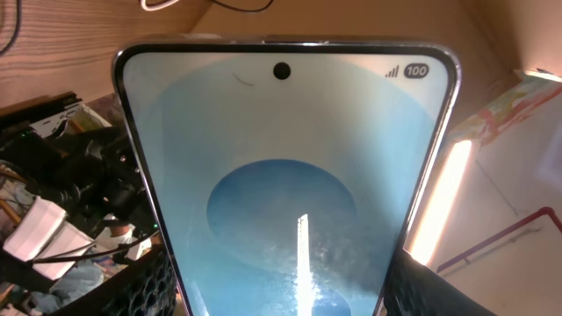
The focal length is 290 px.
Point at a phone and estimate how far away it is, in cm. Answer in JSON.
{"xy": [285, 130], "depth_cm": 6.6}
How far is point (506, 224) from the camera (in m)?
1.867
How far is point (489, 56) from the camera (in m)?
0.742
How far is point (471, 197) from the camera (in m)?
2.049
